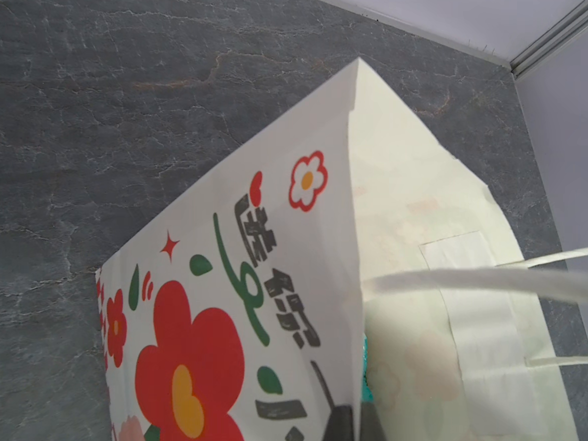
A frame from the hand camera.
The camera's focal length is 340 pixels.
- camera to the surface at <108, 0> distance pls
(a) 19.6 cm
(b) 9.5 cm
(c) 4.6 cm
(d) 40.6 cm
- (d) 40.6 cm
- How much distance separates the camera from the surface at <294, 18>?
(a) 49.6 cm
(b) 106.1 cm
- (a) 49.6 cm
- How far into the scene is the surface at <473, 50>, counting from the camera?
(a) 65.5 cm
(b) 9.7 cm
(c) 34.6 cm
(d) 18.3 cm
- (a) 65.5 cm
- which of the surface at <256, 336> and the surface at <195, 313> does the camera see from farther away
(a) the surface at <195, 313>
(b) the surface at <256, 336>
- (a) the surface at <195, 313>
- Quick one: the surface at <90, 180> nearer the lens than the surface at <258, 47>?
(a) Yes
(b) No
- (a) Yes
